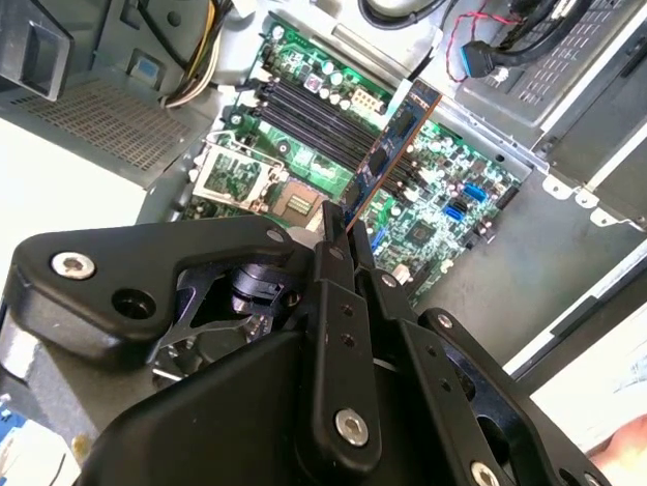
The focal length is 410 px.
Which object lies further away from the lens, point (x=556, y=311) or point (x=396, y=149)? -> Point (x=556, y=311)
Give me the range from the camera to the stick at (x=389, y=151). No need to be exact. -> 15 centimeters
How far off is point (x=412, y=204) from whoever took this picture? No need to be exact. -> 36 centimeters
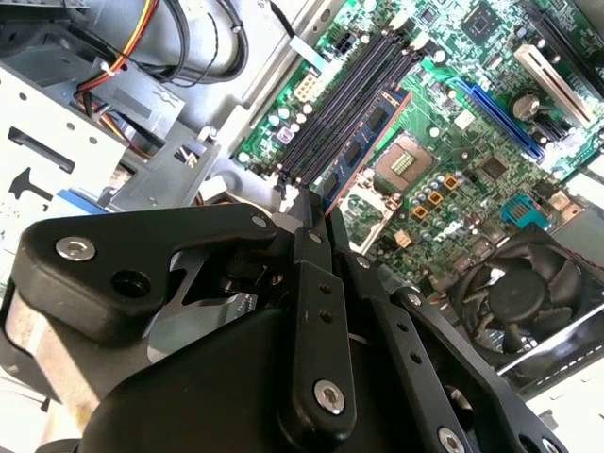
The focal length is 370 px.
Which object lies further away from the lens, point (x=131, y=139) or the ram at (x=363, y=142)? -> Point (x=131, y=139)
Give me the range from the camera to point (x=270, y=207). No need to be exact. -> 35 centimeters
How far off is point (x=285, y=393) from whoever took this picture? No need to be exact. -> 6 centimeters
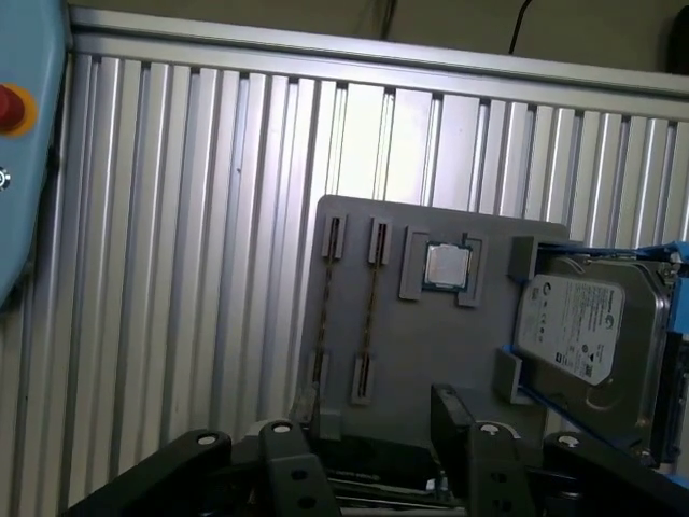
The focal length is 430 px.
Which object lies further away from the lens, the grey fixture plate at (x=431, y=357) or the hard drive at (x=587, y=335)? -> The grey fixture plate
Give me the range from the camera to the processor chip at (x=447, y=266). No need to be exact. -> 33 centimeters
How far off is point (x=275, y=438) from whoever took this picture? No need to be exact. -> 10 centimeters
